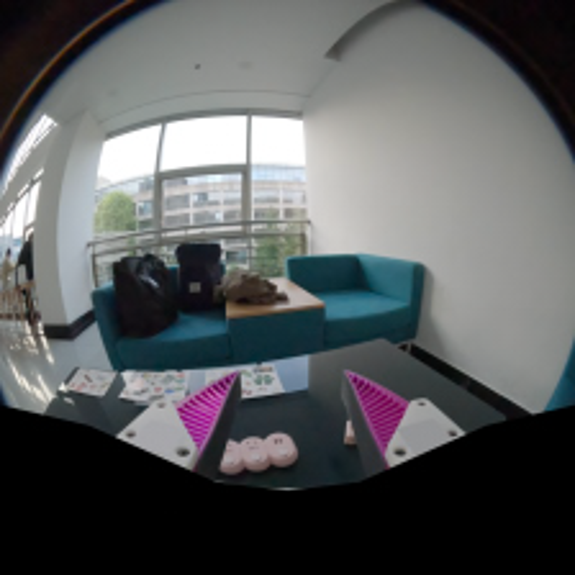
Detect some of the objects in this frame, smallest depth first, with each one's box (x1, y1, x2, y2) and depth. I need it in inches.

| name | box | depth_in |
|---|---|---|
| pink plush toy | [221, 434, 298, 475] | 11.7 |
| black backpack | [113, 254, 177, 336] | 34.7 |
| black backpack | [175, 244, 223, 311] | 51.3 |
| teal sofa | [92, 254, 424, 370] | 57.6 |

